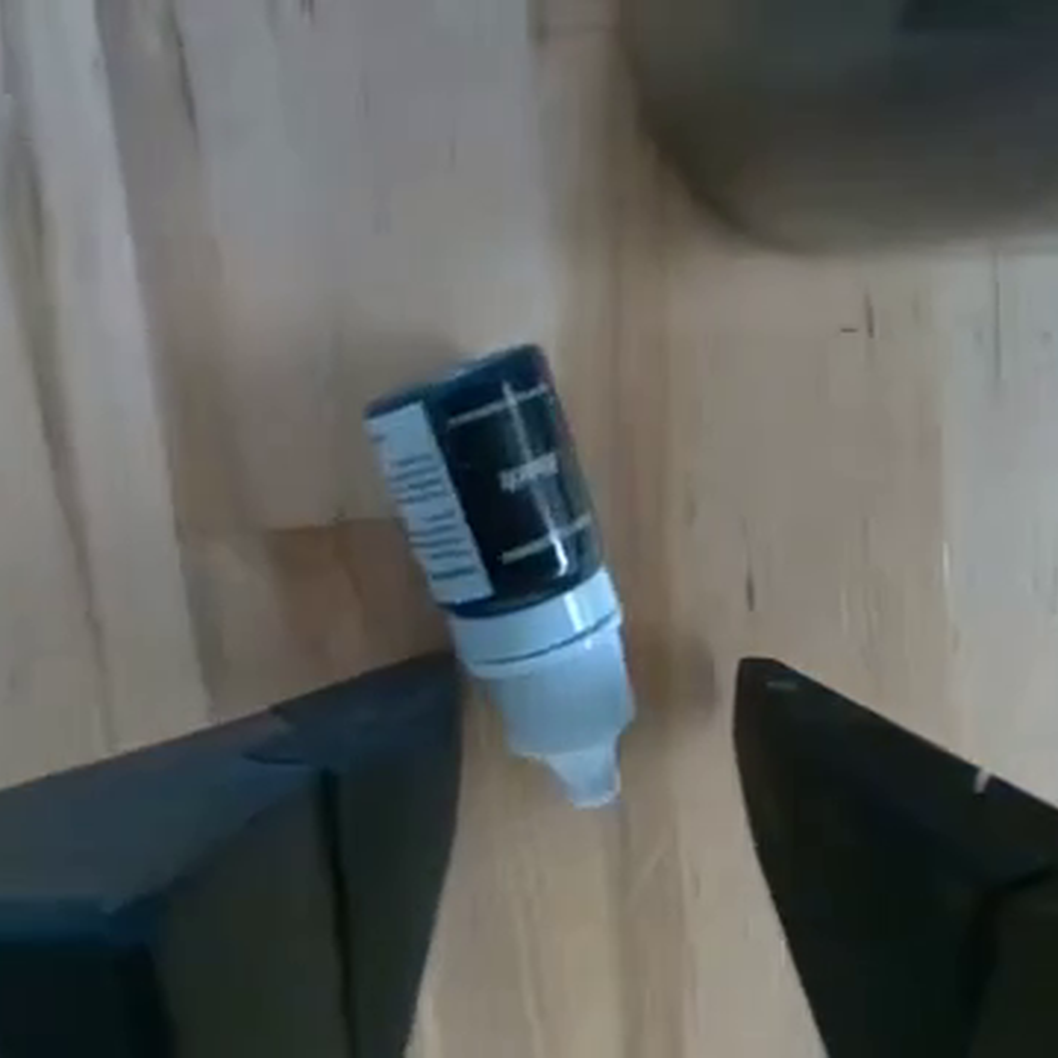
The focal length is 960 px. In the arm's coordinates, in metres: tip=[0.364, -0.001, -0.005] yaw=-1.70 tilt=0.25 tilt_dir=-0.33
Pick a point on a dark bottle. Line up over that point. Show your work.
Dark bottle: at (509, 568)
Spot straight below the gripper: (609, 696)
Gap right in the image ≈ -0.012 m
Gap up in the image ≈ 0.017 m
Image right, in the arm's axes = (cos(yaw), sin(yaw)) = (cos(-1.70), sin(-1.70)) = (-0.129, -0.992)
Image up, in the arm's axes = (-sin(yaw), cos(yaw)) = (0.992, -0.129)
Move = gap right × image right + gap up × image up = -0.012 × (-0.129, -0.992) + 0.017 × (0.992, -0.129) = (0.018, 0.010) m
Target = tip + move = (0.364, -0.001) + (0.018, 0.010) = (0.382, 0.009) m
Distance to move = √(0.018² + 0.010²) = 0.021 m
Already lined up (within 0.02 m)? 0.021 ≥ 0.02, so no
